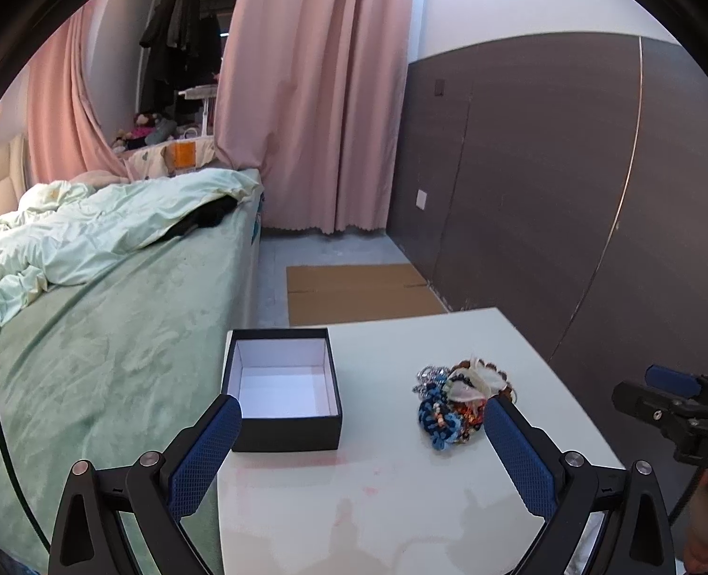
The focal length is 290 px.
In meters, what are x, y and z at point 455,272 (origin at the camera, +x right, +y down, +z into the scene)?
(0.427, -0.068, 1.175)

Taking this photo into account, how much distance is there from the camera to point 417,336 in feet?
1.312

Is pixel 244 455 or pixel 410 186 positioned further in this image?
pixel 410 186

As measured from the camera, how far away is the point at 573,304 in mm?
612

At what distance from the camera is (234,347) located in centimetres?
28.2

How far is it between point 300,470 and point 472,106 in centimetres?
126.8

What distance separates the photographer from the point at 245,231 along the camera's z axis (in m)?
0.792

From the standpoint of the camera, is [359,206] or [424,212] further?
[359,206]

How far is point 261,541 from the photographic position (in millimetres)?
156

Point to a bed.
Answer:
[99,314]

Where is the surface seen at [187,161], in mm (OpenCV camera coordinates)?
(-813, -634, 1170)

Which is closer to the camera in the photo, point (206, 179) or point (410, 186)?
point (206, 179)

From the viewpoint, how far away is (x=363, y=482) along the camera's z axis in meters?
0.216

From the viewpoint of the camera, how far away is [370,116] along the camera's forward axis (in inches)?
56.98

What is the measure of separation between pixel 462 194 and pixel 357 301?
635 millimetres

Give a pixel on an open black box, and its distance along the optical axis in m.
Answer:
[283,391], 0.295 m

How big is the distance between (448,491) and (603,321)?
0.613 metres

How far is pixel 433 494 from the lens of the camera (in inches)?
8.12

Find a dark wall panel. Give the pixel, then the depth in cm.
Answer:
(571, 196), 59.1 cm

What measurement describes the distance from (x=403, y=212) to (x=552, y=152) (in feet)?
3.478

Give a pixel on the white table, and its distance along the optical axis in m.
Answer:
(382,503), 0.199 m
